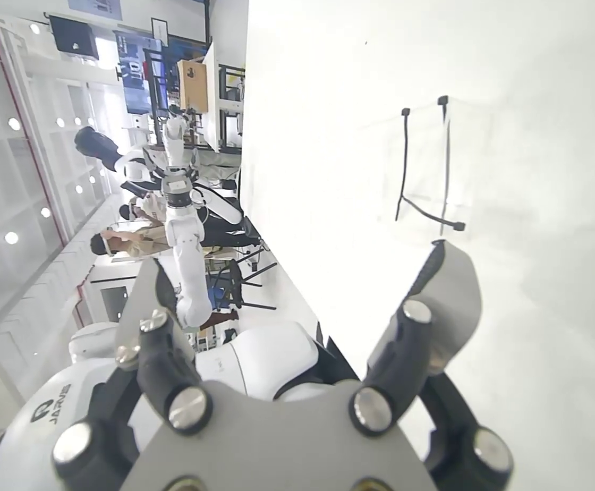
Comparing point 462,365 and point 240,109, the smaller distance from the camera belongs to point 462,365.
Comparing point 425,68 and point 236,287, the smaller distance from the camera belongs to point 425,68.
Comparing point 131,89 and point 113,197, the smaller distance from the camera belongs to point 131,89.
The z-distance from the camera to point 561,277 is 0.13 m.
A straight line from point 236,287 to point 561,277 would be 2.58 m long.
distance from point 240,109 to point 113,197 is roughly 5.18 m
